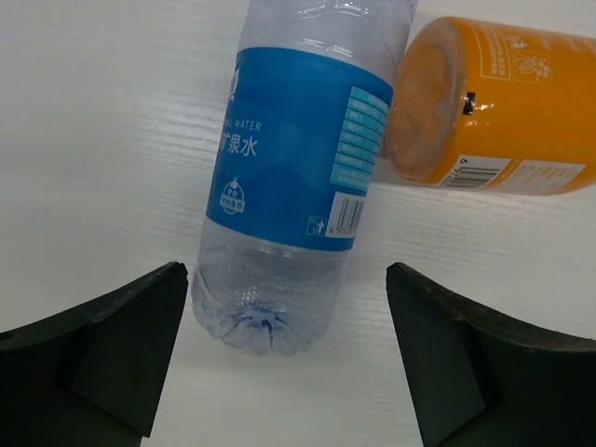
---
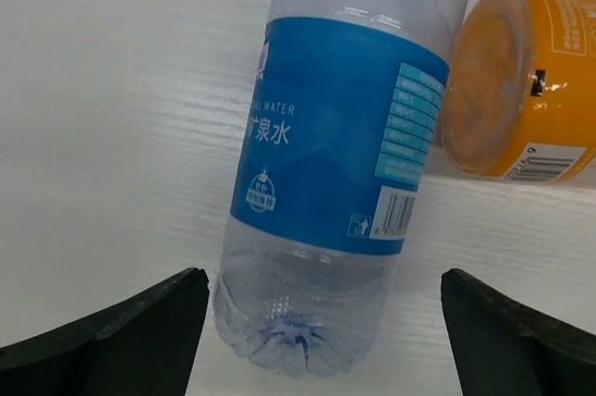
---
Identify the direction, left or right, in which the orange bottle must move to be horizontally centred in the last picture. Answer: left
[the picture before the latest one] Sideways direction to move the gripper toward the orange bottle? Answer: right
